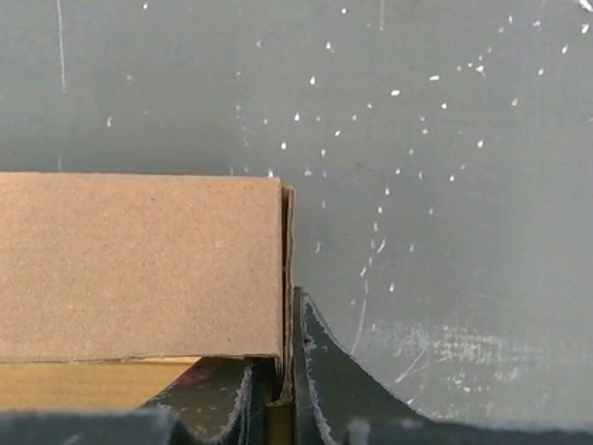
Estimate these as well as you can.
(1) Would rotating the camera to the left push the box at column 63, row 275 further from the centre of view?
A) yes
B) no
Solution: B) no
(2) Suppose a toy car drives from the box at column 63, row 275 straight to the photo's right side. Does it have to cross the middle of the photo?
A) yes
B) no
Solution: A) yes
